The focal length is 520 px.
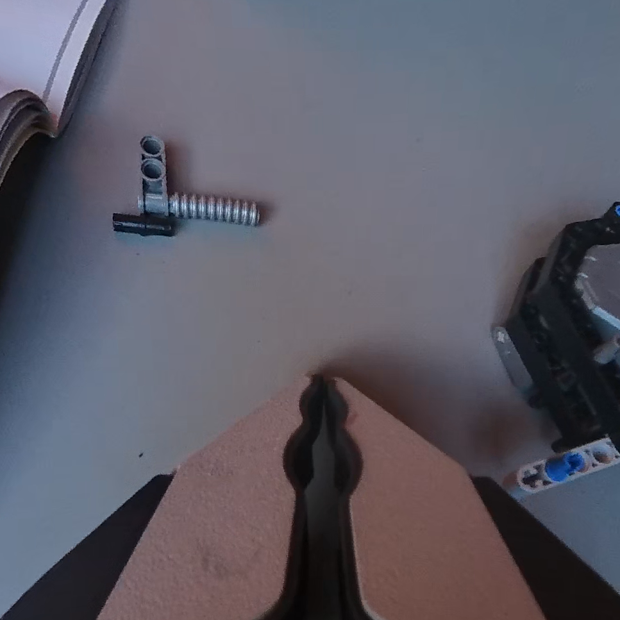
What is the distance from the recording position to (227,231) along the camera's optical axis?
0.553ft

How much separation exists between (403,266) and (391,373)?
0.127 ft

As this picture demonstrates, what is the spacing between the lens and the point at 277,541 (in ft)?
0.250

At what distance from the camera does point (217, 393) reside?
0.477 ft

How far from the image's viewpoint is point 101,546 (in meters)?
0.076

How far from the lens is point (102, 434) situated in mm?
133

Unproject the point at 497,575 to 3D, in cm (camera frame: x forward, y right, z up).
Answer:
(6.9, 2.8, -3.9)

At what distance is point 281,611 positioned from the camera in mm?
64

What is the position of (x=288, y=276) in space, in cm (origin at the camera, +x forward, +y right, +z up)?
(16.7, -0.6, 0.9)

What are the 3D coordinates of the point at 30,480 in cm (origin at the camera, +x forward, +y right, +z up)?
(12.4, -6.9, -4.3)

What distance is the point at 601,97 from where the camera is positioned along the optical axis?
0.792 ft

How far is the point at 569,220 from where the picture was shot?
0.685ft

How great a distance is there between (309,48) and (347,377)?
12.2 cm

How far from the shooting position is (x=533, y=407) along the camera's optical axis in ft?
0.547
